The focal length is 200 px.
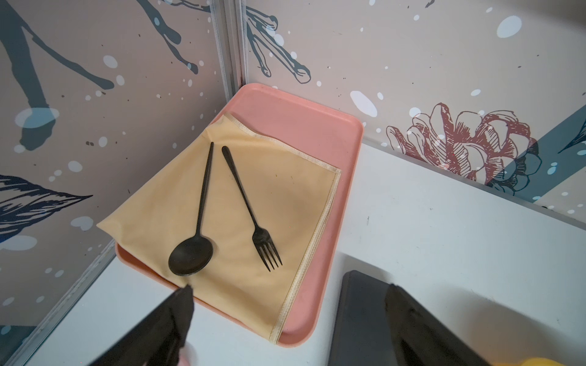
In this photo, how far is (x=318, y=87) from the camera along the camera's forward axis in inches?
16.24

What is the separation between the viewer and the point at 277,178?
33.6 centimetres

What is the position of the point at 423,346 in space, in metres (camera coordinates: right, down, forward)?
(0.047, 0.054, 0.071)

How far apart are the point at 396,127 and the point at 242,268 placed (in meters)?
0.37

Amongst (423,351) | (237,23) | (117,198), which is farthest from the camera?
(237,23)

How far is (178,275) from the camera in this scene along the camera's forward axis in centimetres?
23.2

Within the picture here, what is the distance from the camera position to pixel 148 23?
25.6cm

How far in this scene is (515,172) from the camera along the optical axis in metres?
0.38

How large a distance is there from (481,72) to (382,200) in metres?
0.23

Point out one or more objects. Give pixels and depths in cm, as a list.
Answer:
- pink tray (302, 113): 42.8 cm

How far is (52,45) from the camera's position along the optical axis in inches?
7.34

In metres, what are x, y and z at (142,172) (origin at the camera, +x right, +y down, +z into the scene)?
(-0.233, -0.009, 0.325)

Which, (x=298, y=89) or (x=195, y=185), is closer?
(x=195, y=185)

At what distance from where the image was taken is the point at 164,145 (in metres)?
0.35

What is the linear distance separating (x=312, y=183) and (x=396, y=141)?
0.22 m

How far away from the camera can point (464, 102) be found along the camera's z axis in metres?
0.34

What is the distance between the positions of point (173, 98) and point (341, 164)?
0.983 ft

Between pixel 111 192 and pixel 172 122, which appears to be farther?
pixel 172 122
